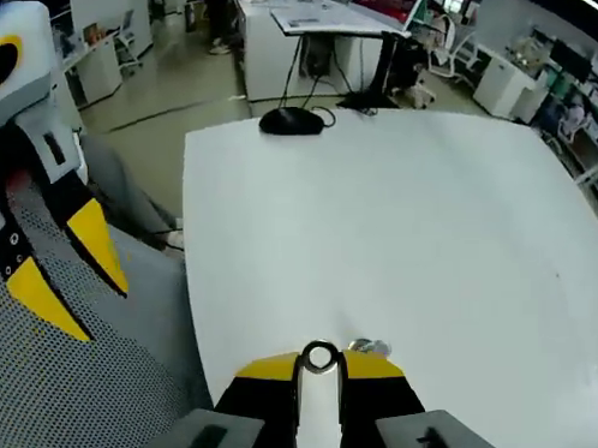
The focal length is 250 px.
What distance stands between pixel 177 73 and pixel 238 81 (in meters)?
1.108

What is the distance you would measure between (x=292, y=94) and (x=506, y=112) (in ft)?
10.277

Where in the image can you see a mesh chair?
[64, 410]

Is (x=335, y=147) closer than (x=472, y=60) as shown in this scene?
Yes

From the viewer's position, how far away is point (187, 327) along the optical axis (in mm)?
251

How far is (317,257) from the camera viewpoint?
29.7 centimetres

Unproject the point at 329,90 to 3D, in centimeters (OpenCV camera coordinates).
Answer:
(28.2, -128.7, 219.1)

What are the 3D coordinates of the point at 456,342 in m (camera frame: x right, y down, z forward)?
(0.190, 0.141, 0.237)

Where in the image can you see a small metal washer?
(320, 345)

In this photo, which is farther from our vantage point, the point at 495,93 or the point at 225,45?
the point at 225,45

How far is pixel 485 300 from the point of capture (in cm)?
26.8

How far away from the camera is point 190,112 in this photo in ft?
6.772

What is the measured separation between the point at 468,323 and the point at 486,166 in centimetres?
38.2

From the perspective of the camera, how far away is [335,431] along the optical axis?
0.185m

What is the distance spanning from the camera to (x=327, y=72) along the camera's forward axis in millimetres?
2238

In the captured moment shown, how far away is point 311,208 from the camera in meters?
0.338

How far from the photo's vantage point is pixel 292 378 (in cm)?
8.0

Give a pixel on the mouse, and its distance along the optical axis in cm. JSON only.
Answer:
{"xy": [291, 121], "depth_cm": 41.9}

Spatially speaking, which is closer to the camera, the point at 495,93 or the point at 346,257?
the point at 346,257

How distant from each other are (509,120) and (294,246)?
436.0 cm
